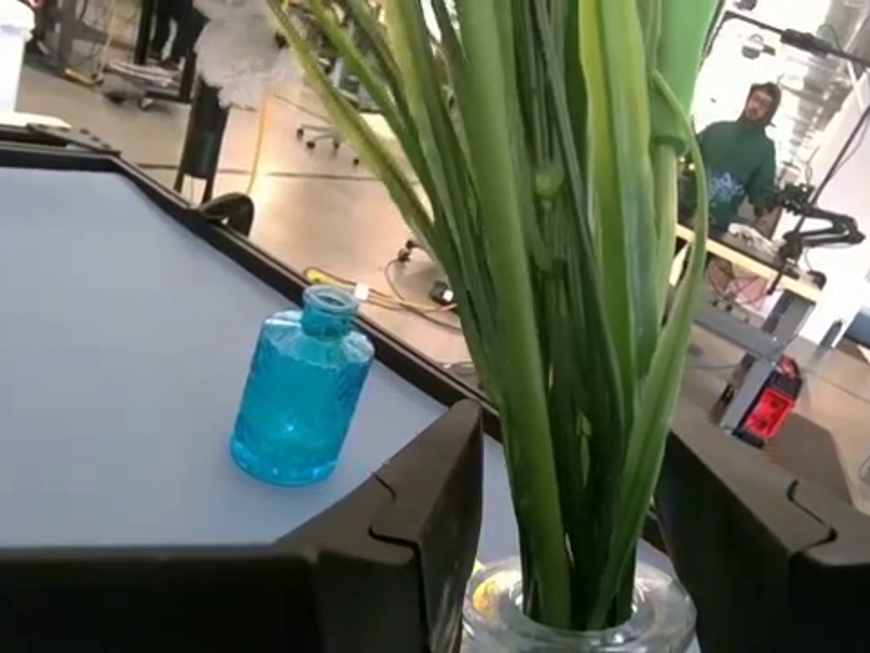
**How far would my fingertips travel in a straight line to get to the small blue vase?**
It measures 24 centimeters.

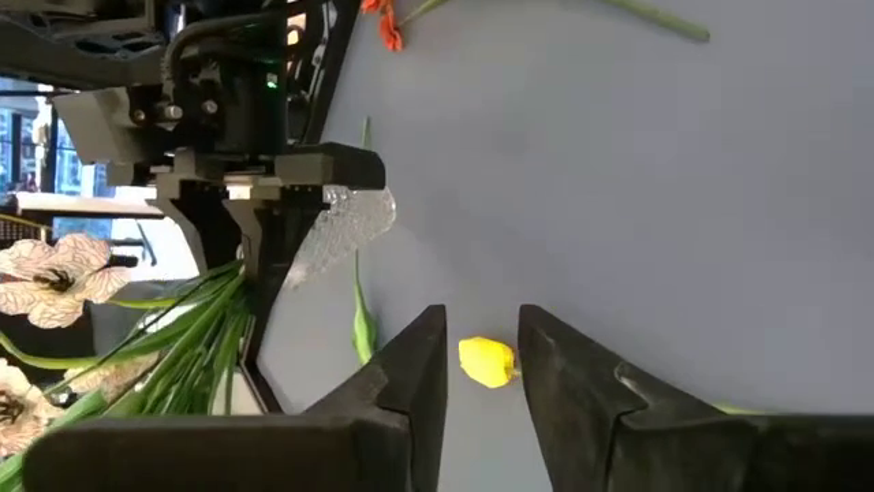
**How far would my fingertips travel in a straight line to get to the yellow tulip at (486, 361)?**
It measures 22 centimeters.

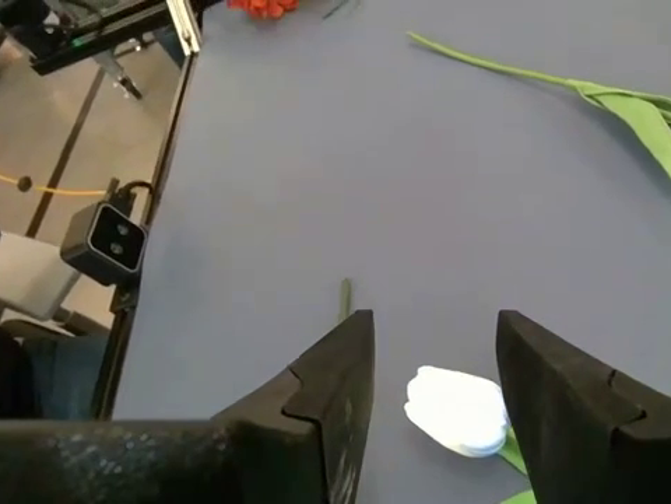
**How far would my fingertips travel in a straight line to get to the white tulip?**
It measures 10 centimeters.

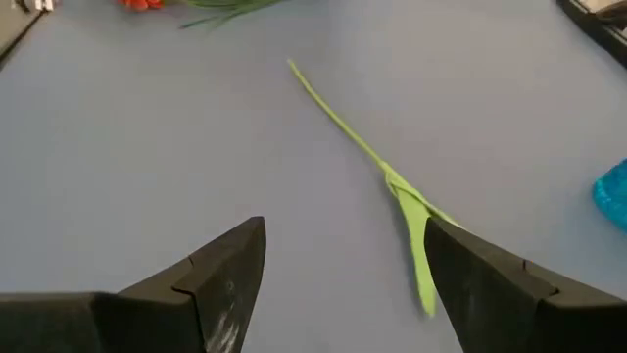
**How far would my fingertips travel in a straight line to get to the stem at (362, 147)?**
It measures 20 centimeters.

